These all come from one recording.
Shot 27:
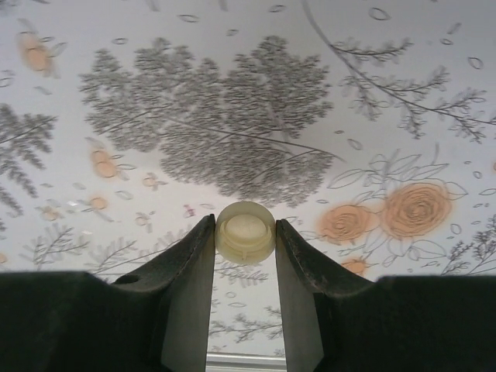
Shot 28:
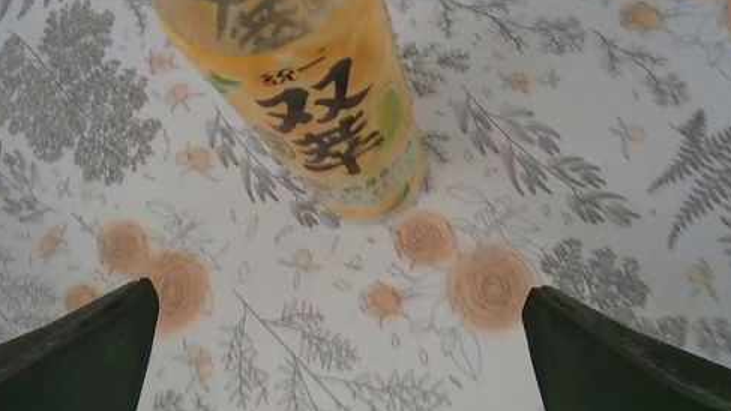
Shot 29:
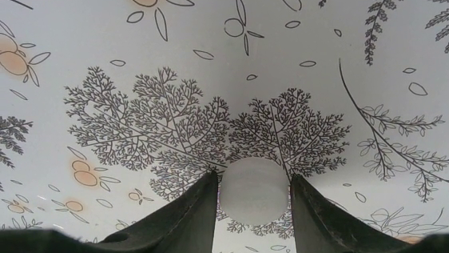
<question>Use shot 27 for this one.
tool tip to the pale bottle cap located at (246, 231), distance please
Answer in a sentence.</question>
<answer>Distance is 9 mm.</answer>
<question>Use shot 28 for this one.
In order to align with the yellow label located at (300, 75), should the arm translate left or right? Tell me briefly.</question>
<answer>Left, as far as I can tell.</answer>
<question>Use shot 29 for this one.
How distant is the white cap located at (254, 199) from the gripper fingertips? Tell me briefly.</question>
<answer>approx 13 mm</answer>
